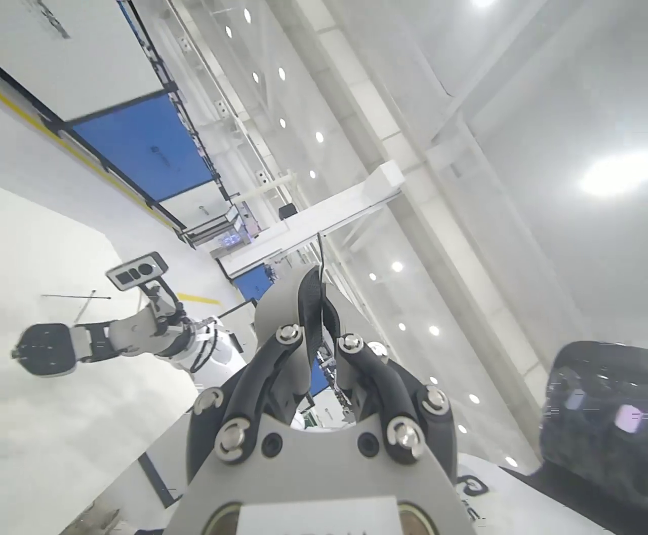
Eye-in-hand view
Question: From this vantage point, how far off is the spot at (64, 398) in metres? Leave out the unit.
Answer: 0.3

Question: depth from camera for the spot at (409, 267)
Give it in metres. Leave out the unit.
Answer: 4.0

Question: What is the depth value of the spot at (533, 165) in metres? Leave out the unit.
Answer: 2.2

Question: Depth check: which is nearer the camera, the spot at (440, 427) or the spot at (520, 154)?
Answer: spot at (440, 427)

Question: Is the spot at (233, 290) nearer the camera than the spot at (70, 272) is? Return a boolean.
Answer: false

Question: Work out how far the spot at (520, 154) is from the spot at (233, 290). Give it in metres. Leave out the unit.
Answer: 4.8

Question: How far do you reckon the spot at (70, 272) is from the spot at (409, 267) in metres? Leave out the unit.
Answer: 4.1

